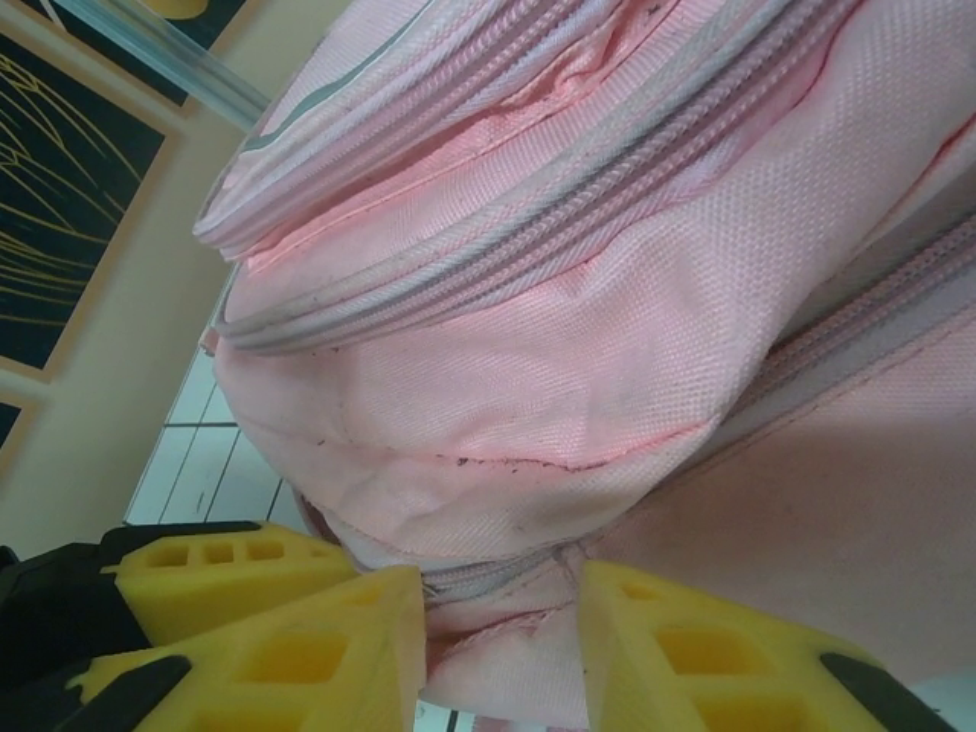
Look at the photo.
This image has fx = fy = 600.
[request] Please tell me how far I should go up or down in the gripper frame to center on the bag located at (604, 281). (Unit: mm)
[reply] up by 44
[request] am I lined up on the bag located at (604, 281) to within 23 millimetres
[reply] no
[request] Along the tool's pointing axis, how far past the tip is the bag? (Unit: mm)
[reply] 20
